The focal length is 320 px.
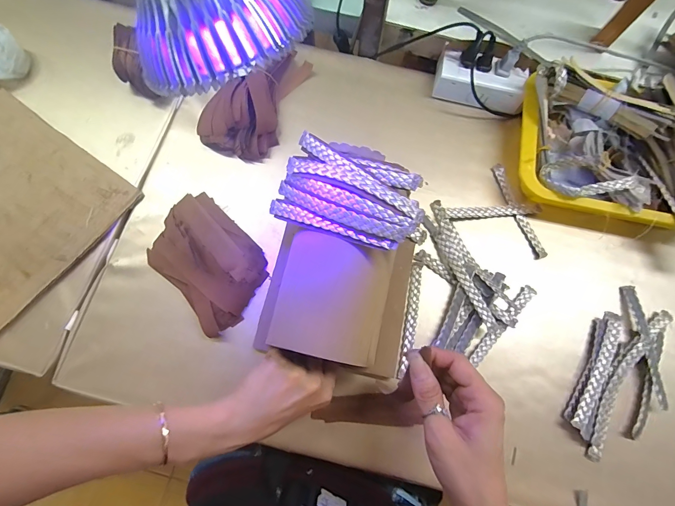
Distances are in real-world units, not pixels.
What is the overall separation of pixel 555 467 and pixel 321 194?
376mm

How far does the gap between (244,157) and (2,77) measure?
1.145 ft

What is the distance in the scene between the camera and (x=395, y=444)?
33.8 centimetres

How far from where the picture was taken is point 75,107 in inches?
17.44

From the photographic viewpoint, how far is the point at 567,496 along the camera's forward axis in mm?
331

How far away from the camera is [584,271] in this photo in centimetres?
40.6

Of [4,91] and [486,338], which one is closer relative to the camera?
[486,338]

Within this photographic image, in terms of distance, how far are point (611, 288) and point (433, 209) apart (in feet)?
0.788

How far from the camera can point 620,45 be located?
45.3cm

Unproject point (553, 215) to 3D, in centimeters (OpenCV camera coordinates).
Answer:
(27.7, -4.8, 41.3)

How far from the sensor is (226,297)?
1.178ft

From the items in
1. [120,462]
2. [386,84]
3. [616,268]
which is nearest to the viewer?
[120,462]

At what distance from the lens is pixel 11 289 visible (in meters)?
0.370

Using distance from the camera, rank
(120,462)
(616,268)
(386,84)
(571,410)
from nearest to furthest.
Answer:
(120,462) → (571,410) → (616,268) → (386,84)

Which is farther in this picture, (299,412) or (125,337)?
(125,337)

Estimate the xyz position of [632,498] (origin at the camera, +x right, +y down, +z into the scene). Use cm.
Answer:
(31.2, 26.1, 34.0)

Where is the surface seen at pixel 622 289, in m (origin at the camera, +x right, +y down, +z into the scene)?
(0.348, 0.044, 0.392)

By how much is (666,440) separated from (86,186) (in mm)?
727

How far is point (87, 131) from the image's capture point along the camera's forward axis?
431mm

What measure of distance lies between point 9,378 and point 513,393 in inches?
47.49

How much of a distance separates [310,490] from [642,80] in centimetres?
65.4

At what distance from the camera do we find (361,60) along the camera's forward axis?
47.9 centimetres

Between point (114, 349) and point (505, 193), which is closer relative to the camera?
point (114, 349)
